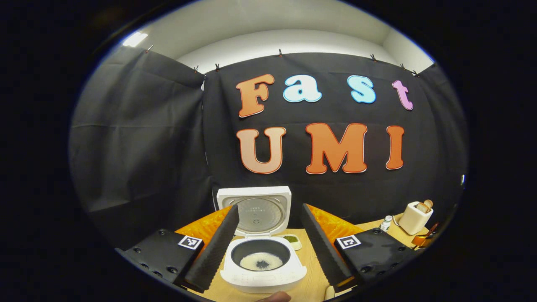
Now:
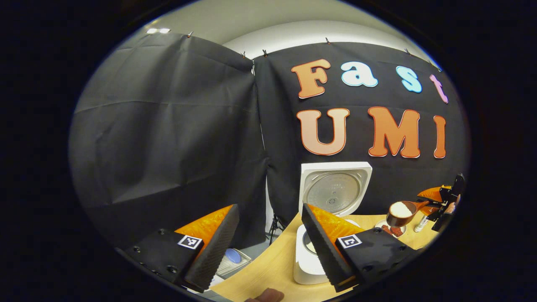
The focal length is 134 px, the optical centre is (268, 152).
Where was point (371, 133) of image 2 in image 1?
[309, 151]
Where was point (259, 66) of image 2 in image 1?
[209, 81]
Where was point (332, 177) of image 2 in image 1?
[248, 202]
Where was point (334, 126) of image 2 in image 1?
[271, 146]
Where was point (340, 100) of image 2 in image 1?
[278, 118]
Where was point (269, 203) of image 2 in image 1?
hidden
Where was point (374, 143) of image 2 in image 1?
[311, 161]
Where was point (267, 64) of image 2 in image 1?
[216, 80]
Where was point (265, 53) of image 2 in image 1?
[217, 67]
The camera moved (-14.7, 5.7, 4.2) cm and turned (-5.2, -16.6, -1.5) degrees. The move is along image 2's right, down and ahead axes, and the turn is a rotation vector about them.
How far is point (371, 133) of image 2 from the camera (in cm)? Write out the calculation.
Match in image 1: (309, 151)
Lens distortion: too large to triangulate
Estimated depth ≈ 56.9 cm
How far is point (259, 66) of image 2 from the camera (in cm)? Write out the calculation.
Match in image 1: (209, 81)
Lens distortion: too large to triangulate
Estimated depth ≈ 98.4 cm
